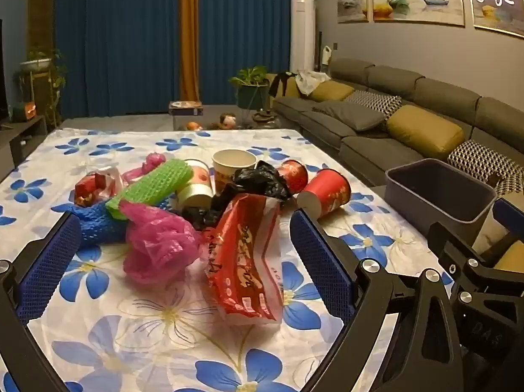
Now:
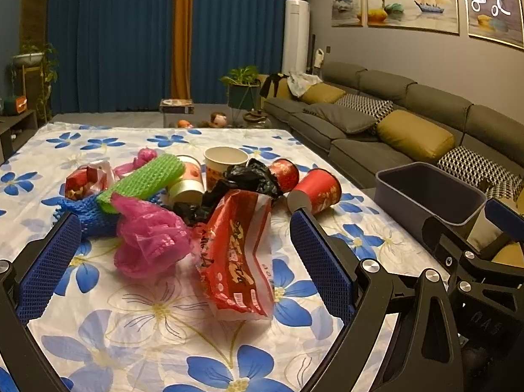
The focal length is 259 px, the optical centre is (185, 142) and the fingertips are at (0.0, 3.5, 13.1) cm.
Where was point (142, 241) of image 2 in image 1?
[151, 247]
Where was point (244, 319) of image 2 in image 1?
[252, 323]
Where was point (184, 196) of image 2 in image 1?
[193, 200]
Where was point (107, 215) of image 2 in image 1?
[116, 222]
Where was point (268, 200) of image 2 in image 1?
[276, 203]
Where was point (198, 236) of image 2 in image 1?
[207, 241]
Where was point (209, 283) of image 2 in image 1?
[218, 288]
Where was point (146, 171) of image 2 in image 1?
[155, 177]
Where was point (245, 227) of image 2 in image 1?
[254, 231]
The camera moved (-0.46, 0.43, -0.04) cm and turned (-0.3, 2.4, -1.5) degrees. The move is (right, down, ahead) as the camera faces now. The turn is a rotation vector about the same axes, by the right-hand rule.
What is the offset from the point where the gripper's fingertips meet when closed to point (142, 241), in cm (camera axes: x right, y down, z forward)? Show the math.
Same point in image 1: (151, 247)
Lens distortion: small
With the camera's turn undone = (151, 247) rotated by (0.3, -2.4, 1.5) degrees = (137, 245)
Shift in x = 137 − 142 = -5 px, too small to triangulate
Depth by eye ≈ 24.7 cm
Right of the camera ≈ -4.4 cm
Down from the camera ≈ 10.1 cm
Offset = (right, down, depth) − fingertips = (-4.4, 10.1, 24.7) − (0.0, 3.5, 13.1) = (-4.4, 6.6, 11.6) cm
Would the fingertips close on that exact spot? no
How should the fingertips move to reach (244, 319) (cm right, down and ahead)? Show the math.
Same point in image 1: (252, 323)
Lens distortion: too large to triangulate
Depth by eye ≈ 19.2 cm
Right of the camera ≈ 5.4 cm
Down from the camera ≈ 16.2 cm
Offset = (right, down, depth) − fingertips = (5.4, 16.2, 19.2) − (0.0, 3.5, 13.1) = (5.4, 12.7, 6.1) cm
Would the fingertips close on that exact spot? no
